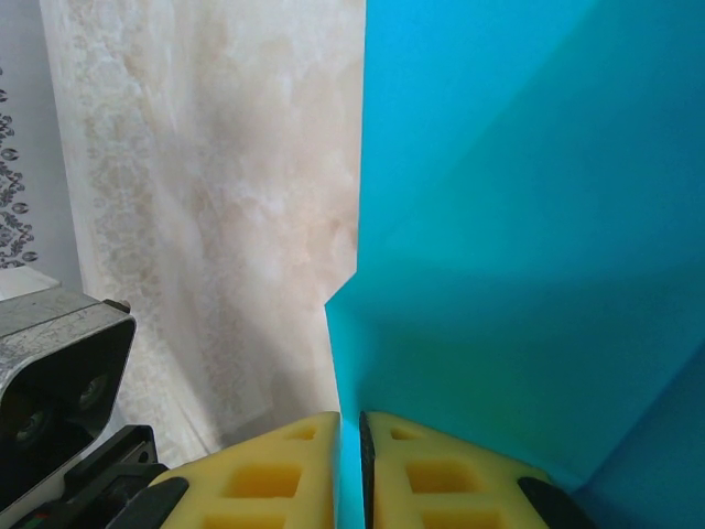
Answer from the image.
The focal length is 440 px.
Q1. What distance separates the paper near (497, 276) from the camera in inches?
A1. 2.6in

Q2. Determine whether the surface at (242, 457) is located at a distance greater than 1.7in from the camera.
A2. yes

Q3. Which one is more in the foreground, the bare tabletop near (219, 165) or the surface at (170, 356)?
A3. the bare tabletop near (219, 165)

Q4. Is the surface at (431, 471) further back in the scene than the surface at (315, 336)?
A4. no

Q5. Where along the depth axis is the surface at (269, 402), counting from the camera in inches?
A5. 5.7in

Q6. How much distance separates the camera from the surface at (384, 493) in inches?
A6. 2.4in

